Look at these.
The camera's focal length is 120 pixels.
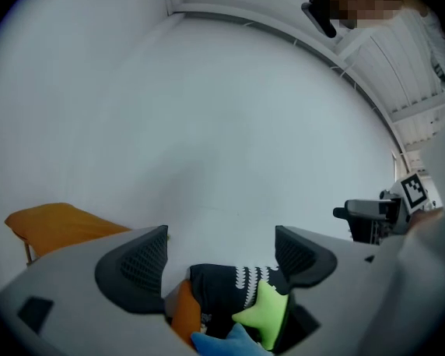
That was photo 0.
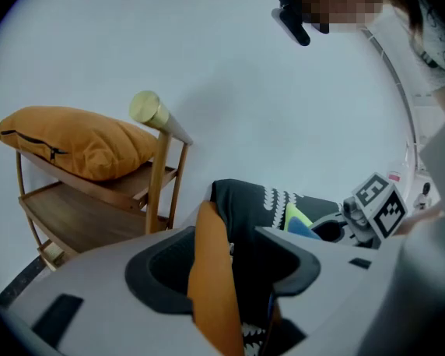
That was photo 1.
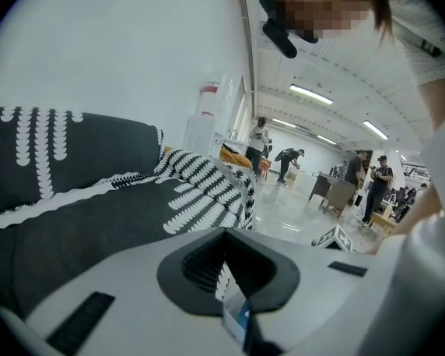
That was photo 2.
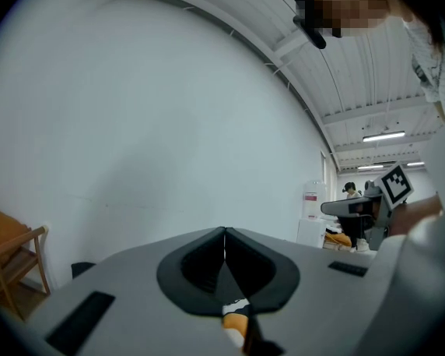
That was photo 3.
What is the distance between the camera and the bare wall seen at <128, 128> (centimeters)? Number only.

40.6

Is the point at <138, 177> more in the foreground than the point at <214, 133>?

yes

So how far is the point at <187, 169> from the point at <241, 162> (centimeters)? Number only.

36.0

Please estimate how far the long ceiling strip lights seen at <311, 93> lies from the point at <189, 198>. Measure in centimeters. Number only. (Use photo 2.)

358.2

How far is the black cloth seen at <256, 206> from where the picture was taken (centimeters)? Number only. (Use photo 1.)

46.8

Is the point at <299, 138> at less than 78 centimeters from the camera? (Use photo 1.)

yes

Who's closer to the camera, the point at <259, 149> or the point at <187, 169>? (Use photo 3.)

point at <187, 169>

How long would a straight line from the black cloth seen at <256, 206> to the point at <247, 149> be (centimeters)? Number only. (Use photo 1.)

23.9

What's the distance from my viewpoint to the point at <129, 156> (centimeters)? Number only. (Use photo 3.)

41.4

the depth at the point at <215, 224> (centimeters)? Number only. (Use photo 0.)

52.7

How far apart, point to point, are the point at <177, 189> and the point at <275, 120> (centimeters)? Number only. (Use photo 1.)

50.2

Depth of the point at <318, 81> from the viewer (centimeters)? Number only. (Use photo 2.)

188.9

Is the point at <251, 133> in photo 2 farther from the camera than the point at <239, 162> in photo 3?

yes

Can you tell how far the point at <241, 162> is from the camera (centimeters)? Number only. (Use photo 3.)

75.9

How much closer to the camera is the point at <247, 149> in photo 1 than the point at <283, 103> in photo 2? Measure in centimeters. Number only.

310.0

